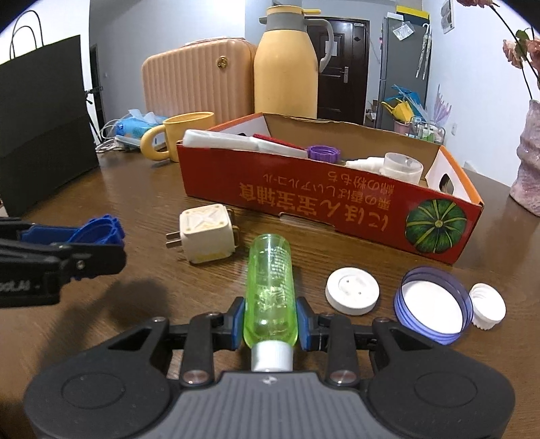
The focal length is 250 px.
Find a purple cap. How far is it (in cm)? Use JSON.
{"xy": [323, 154], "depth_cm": 36.7}
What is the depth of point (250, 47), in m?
0.425
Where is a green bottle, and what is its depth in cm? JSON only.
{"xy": [270, 290], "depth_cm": 13.0}
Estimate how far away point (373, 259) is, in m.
0.212
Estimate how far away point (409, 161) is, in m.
0.239
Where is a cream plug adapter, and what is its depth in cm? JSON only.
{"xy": [208, 238], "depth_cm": 19.5}
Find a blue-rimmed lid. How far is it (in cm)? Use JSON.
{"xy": [434, 306], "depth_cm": 16.2}
